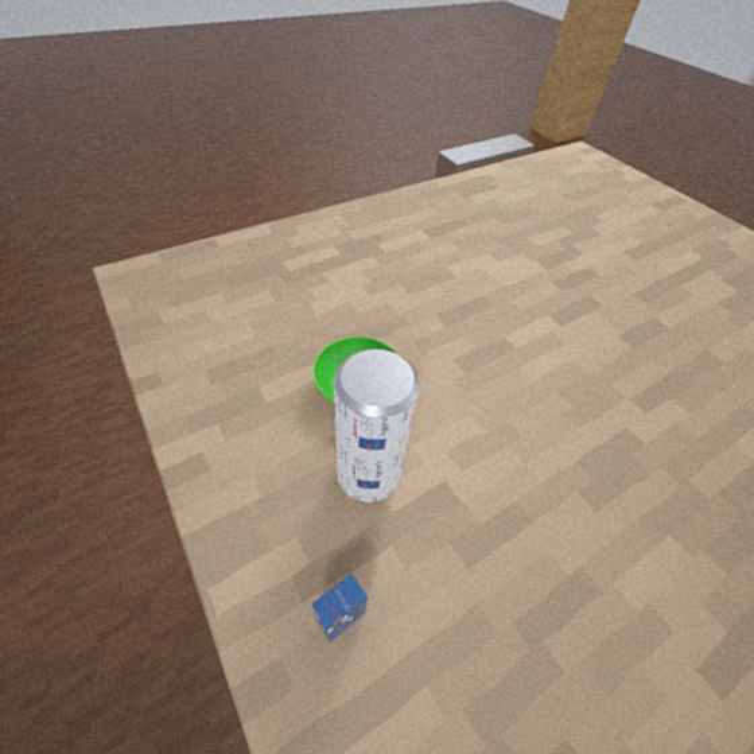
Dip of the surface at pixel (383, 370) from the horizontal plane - 0°
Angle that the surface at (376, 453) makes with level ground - 90°
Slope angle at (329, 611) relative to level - 0°
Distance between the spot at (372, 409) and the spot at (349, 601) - 118 mm
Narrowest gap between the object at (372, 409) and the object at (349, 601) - 66 mm
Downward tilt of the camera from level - 51°
